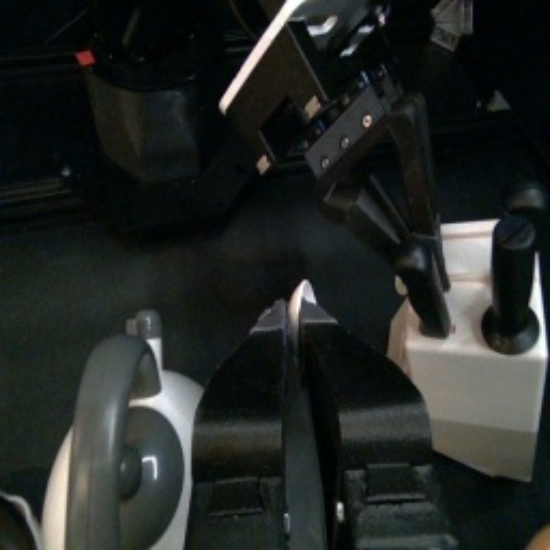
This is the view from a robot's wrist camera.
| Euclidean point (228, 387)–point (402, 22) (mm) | 543 |
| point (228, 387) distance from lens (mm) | 83 |
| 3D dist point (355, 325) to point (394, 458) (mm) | 228 |
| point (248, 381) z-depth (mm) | 85 |
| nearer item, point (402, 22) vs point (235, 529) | point (235, 529) |
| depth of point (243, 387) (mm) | 83 |
